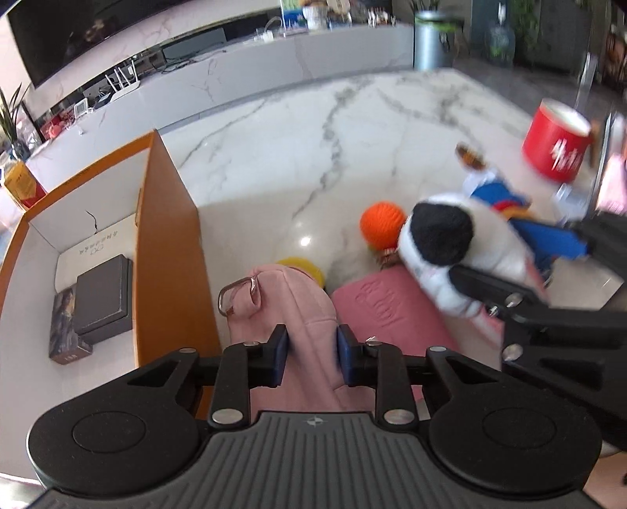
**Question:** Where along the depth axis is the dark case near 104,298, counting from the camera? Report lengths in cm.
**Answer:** The camera is 22.7 centimeters from the dark case near 104,298.

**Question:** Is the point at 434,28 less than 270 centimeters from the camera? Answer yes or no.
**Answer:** yes

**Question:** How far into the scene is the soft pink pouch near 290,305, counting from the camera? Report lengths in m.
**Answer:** Around 0.152 meters.

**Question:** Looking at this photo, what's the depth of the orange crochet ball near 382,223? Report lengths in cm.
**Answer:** Roughly 22.9 centimeters from the viewpoint.

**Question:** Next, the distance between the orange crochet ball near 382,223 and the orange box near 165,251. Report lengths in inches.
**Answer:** Best guess: 6.5 inches.

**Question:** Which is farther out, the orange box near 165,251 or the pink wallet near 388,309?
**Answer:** Probably the pink wallet.

